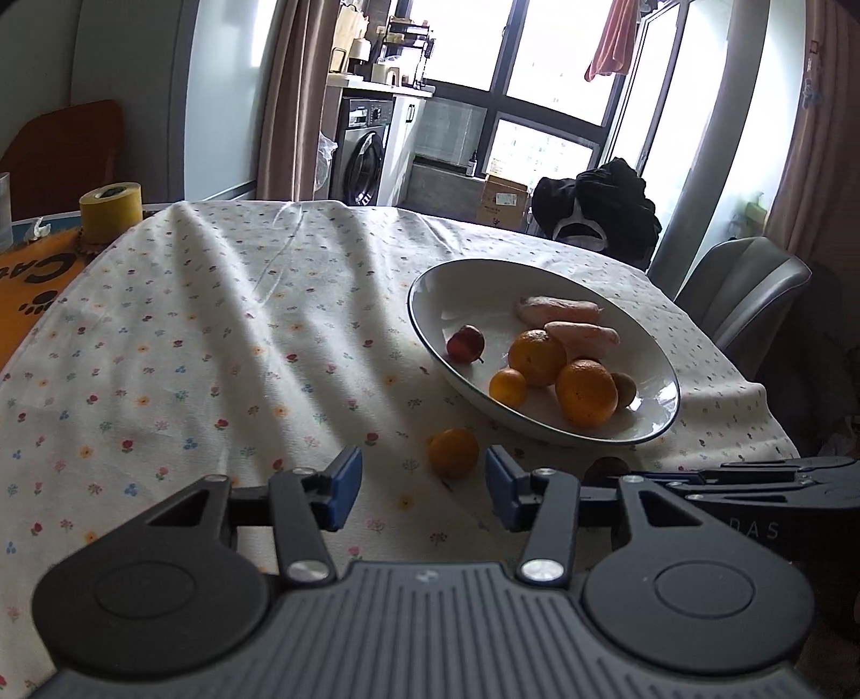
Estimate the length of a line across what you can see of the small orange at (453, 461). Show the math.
Physical span ≈ 2.6 cm
Opposite edges: (453, 428), (453, 480)
Span in the image = 480 − 428 = 52 px
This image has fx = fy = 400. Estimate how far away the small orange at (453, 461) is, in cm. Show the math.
Distance = focal length × physical span ÷ span in the image = 400 × 2.6 ÷ 52 = 20.0 cm
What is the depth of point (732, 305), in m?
0.919
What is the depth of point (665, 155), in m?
1.385
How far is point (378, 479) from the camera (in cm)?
18.6
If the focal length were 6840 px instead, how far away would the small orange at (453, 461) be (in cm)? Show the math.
Distance = focal length × physical span ÷ span in the image = 6840 × 2.6 ÷ 52 = 342.0 cm
